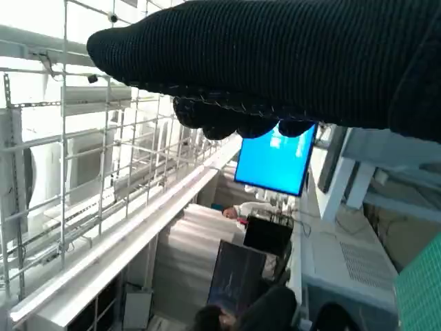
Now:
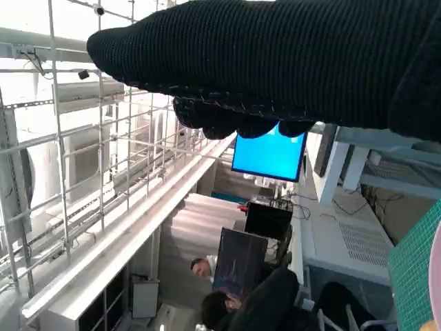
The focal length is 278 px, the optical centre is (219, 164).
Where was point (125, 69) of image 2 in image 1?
on the gripper
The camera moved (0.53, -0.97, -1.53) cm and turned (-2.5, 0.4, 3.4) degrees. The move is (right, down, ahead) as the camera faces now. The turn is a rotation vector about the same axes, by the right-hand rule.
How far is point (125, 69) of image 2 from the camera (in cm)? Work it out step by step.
In image 1: it moves with the camera, so can't triangulate
Depth by eye ≈ 7.5 cm
